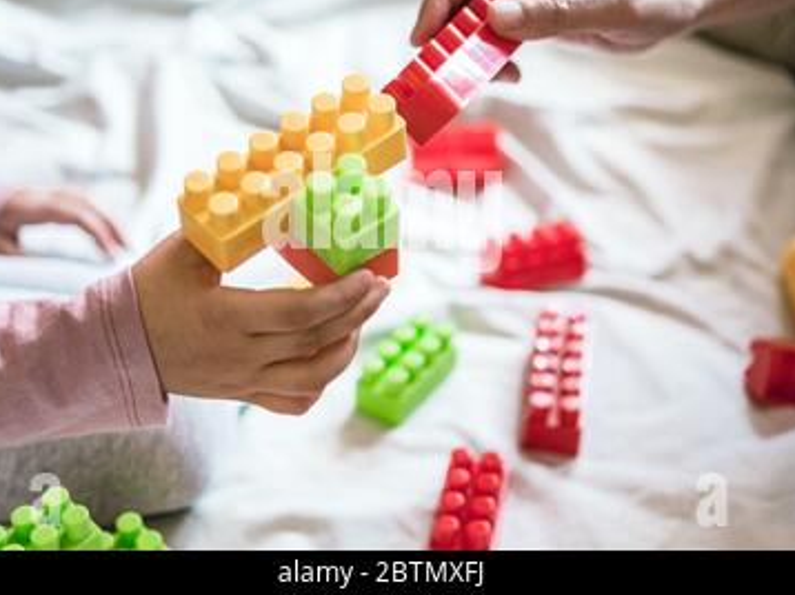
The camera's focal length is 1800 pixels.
Lengthwise, the yellow toy block on sheet near (283, 167) comes in at around 89mm.
